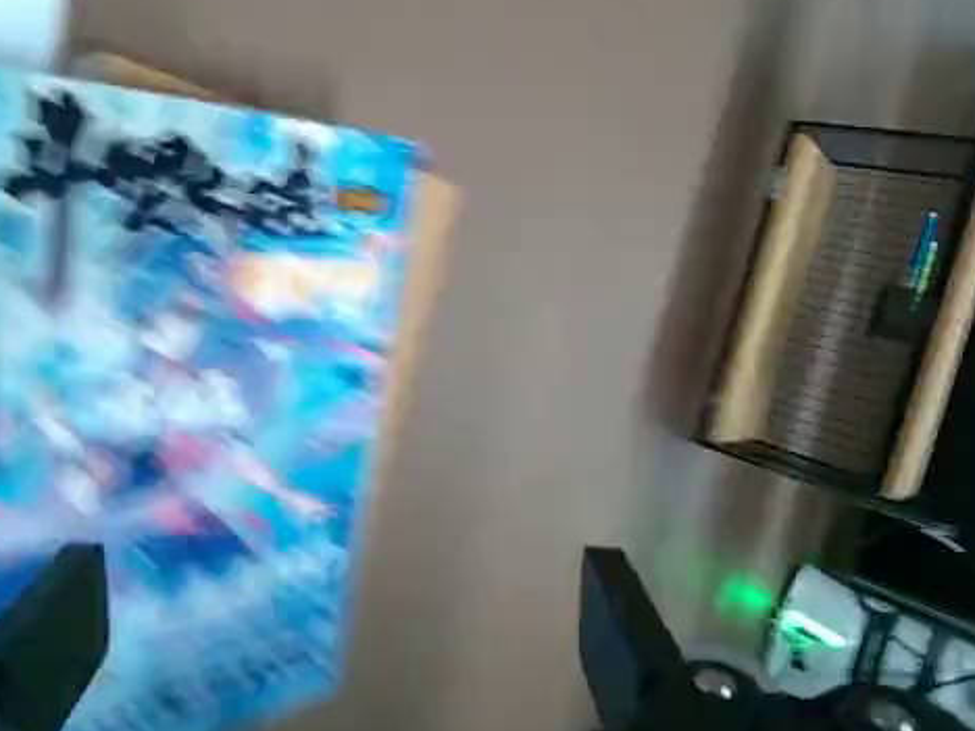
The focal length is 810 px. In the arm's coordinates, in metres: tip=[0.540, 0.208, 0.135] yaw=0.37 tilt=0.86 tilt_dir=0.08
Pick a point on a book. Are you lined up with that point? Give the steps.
Book: at (161, 413)
Spot straight below the gripper: (98, 403)
Offset right in the image ≈ 0.018 m
Offset up in the image ≈ -0.010 m
Image right, in the arm's axes = (cos(yaw), sin(yaw)) = (cos(0.37), sin(0.37)) = (0.932, 0.362)
Image up, in the arm's axes = (-sin(yaw), cos(yaw)) = (-0.362, 0.932)
Move = offset right × image right + offset up × image up = 0.018 × (0.932, 0.362) + (-0.010) × (-0.362, 0.932) = (0.020, -0.003) m
Target = tip + move = (0.540, 0.208) + (0.020, -0.003) = (0.560, 0.205) m
Length of the move = √(0.020² + (-0.003)²) = 0.02022 m
Lined up (within 0.02 m)? 0.02022 ≥ 0.02, so no
